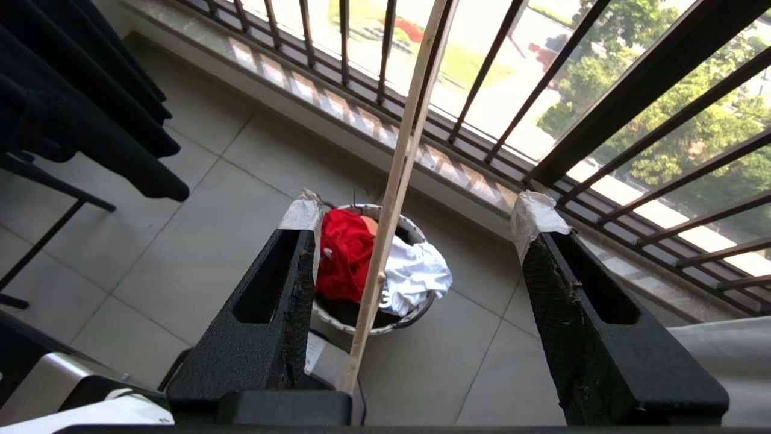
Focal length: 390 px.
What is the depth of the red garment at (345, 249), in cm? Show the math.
Actual size ~ 23.3 cm
Endpoints: (341, 299), (349, 211)
Apparent size = sqrt((349 - 341)**2 + (299 - 211)**2) = 88 px
Depth = focal length * actual size / apparent size = 390 * 23.3 / 88 = 103.3 cm
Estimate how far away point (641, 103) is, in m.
0.787
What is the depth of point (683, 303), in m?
1.146
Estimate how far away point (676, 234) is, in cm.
103.9
